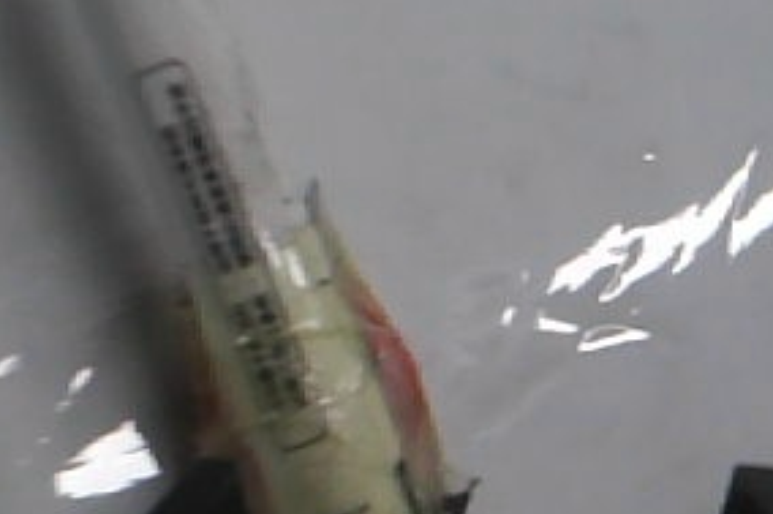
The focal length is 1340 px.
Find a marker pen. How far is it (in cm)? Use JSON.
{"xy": [287, 346], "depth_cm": 14.5}
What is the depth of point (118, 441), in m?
0.153
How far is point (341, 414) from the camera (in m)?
0.147
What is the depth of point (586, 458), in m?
0.185
